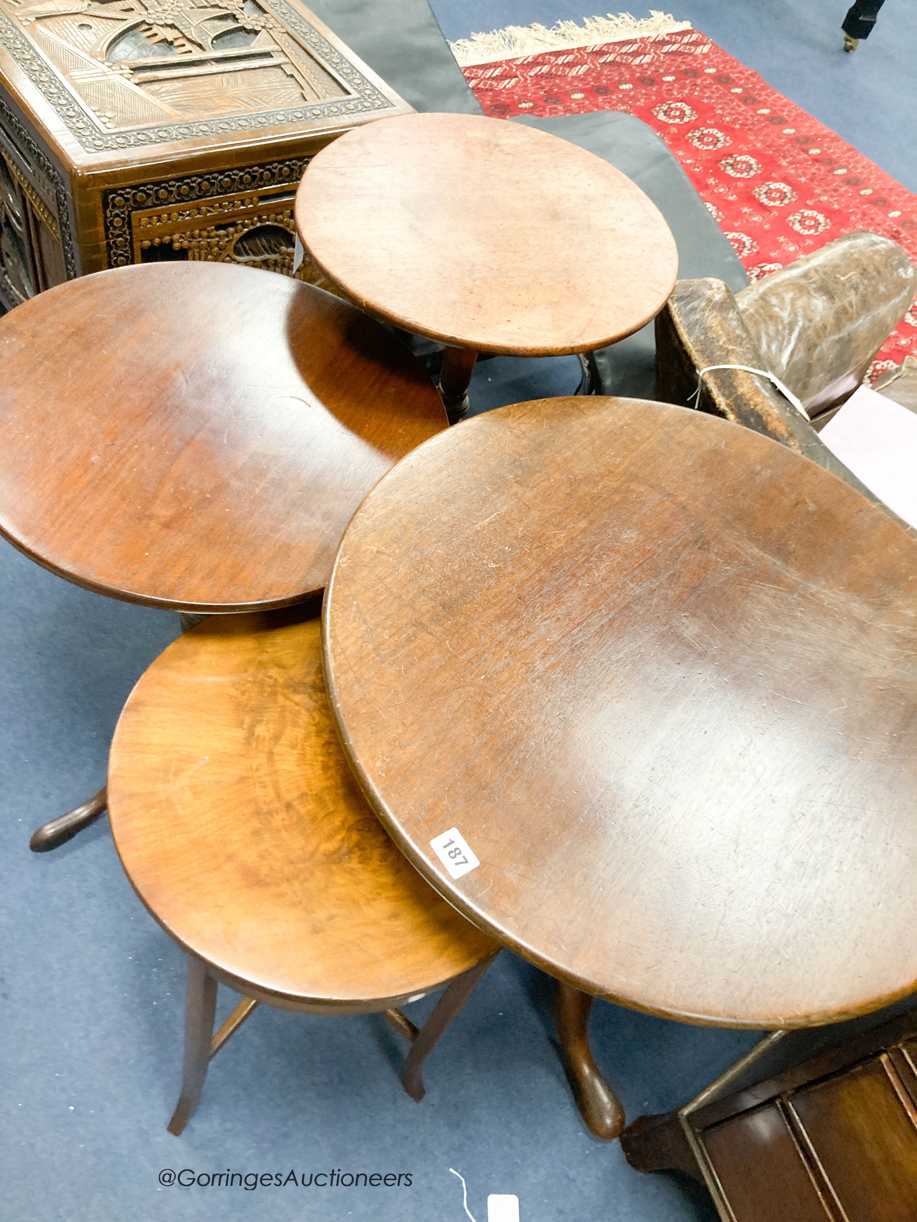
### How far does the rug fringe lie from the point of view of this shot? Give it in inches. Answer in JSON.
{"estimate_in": 101.0}

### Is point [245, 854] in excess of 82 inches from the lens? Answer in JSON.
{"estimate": false}

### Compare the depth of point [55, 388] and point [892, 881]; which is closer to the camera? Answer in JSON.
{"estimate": "point [892, 881]"}

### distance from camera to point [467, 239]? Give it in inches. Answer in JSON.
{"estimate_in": 46.0}

